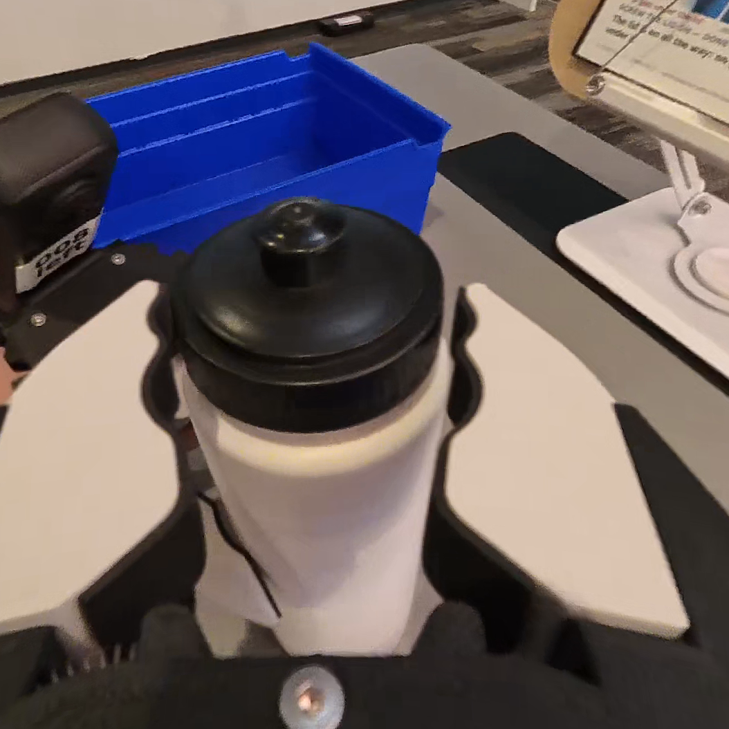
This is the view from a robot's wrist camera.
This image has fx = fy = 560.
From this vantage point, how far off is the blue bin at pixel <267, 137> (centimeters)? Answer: roughly 53.8 cm
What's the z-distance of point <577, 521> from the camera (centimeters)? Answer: roughly 7.6 cm
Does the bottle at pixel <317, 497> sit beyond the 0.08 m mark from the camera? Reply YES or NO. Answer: YES
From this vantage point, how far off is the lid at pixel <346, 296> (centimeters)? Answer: roughly 12.1 cm
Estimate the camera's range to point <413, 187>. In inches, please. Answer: roughly 16.7 in
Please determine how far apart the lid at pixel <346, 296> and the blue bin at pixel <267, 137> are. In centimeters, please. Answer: roughly 48.0 cm
